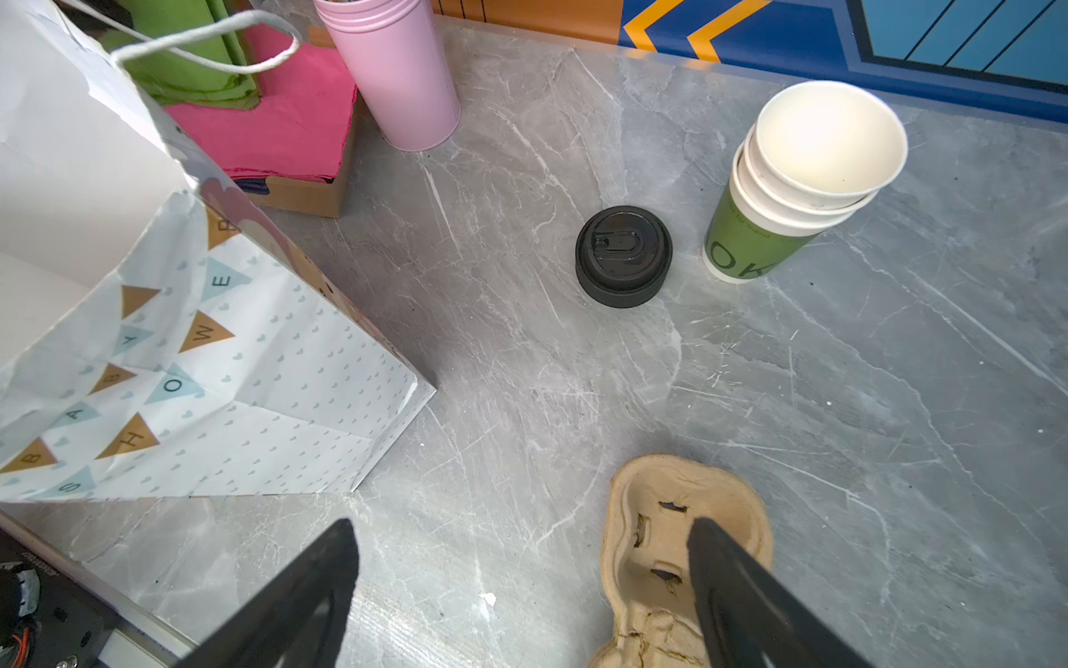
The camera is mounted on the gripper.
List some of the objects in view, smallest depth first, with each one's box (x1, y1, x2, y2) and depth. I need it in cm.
white paper gift bag: [0, 0, 434, 500]; 13.1 cm
brown cardboard cup holder: [590, 454, 773, 668]; 28.7 cm
green paper cup: [701, 144, 853, 283]; 30.2 cm
black plastic cup lid: [576, 205, 673, 308]; 34.1 cm
pink cup: [314, 0, 461, 151]; 36.4 cm
cardboard box: [235, 99, 362, 218]; 40.5 cm
pink folded cloth: [166, 26, 357, 181]; 42.3 cm

